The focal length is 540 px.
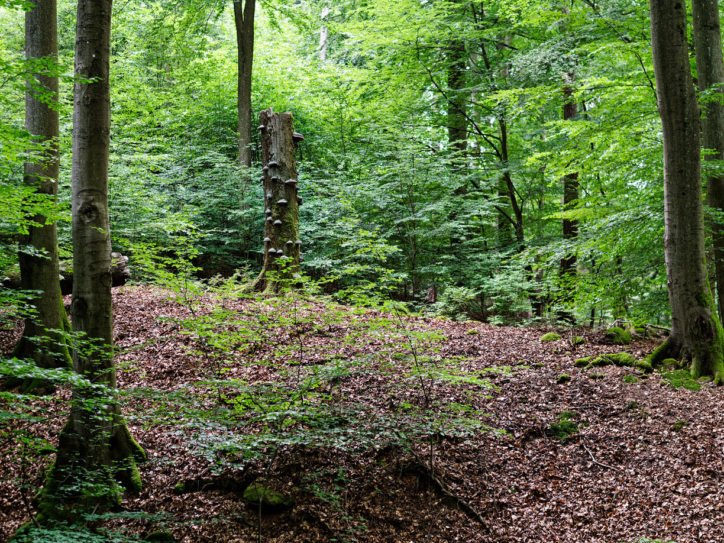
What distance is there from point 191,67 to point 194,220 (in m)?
5.69

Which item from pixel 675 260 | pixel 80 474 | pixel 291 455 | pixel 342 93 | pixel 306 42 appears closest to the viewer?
pixel 80 474

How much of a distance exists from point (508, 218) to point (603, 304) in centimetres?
479

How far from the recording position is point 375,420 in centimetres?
475

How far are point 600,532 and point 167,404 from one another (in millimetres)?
3830

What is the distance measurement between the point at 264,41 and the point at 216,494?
1700 cm

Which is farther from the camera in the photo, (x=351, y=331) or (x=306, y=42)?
(x=306, y=42)

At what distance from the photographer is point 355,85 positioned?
13573 millimetres

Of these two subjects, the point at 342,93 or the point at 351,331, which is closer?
the point at 351,331

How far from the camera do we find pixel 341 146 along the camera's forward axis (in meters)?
13.9

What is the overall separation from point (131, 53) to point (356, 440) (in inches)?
575

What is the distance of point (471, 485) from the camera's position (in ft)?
16.7

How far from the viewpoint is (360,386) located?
6.04 metres

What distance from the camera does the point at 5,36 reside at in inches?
524

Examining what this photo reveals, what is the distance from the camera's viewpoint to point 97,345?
4229mm

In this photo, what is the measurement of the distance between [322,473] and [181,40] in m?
13.2

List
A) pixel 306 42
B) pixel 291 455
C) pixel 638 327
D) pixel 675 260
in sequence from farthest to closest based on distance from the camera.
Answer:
1. pixel 306 42
2. pixel 638 327
3. pixel 675 260
4. pixel 291 455

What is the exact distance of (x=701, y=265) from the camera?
6.38 m

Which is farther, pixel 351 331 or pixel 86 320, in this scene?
pixel 351 331

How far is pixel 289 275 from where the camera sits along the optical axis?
814 centimetres

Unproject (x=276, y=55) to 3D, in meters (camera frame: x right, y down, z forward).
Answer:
(-2.62, -6.74, 16.90)

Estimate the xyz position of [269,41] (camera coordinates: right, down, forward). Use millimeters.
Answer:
(-3136, -7900, 18643)

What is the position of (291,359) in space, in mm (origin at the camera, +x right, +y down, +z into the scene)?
(-717, 920, 5700)
